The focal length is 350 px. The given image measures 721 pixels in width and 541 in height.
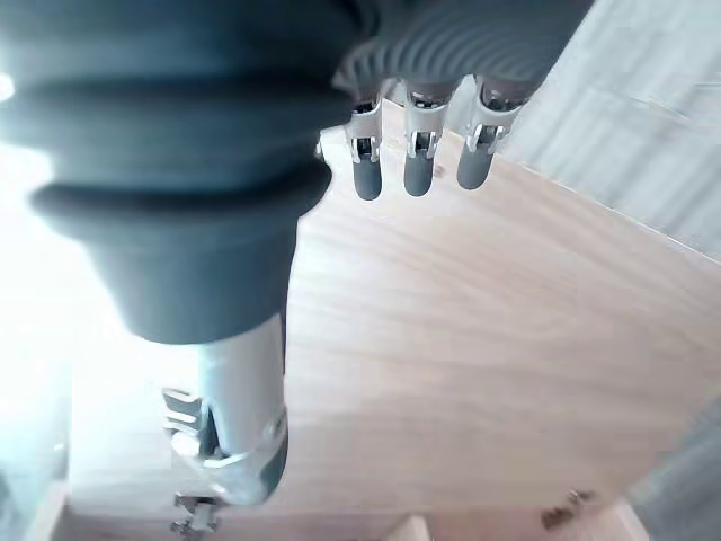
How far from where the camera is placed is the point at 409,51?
6.4 cm

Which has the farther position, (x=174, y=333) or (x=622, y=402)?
(x=622, y=402)

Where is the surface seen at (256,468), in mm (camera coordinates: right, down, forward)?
(-23, 48, 95)

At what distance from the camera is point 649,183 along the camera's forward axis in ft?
2.182

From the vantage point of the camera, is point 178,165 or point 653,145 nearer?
point 178,165

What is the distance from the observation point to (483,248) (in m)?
0.342

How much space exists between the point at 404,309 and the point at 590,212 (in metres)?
0.199

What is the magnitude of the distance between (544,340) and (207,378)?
1.371ft

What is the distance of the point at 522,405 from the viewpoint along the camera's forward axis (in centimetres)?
45.0

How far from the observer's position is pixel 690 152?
2.013 ft

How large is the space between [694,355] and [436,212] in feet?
1.371

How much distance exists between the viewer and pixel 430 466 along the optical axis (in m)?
0.487

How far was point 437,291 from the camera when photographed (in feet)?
1.161

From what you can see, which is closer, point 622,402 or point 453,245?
point 453,245

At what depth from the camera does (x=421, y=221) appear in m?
0.319

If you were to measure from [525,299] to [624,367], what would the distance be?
194mm

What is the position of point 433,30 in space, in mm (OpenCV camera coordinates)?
(15, -44, 61)
